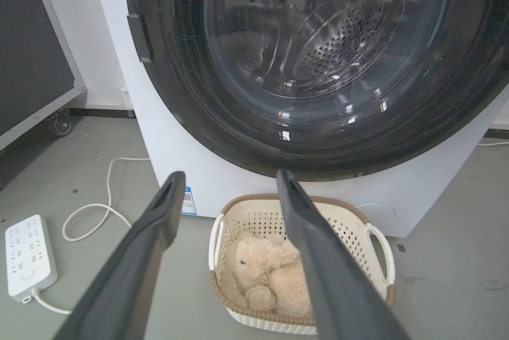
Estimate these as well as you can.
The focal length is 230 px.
From this photo, how wide is the power strip at x=28, y=250 (metres)? Leave out the unit.
0.115
Taking depth into account, what's the distance between the white washing machine at x=345, y=91 and the cream perforated basket at x=250, y=214 (metres)? Leave out the unit.
0.311
How far does the cream perforated basket lie from the point of view of this shot (metres)? Leave out the unit.
0.523
How far away does the white washing machine sit from the point where this was shot (metres)? Leave out the unit.
0.384
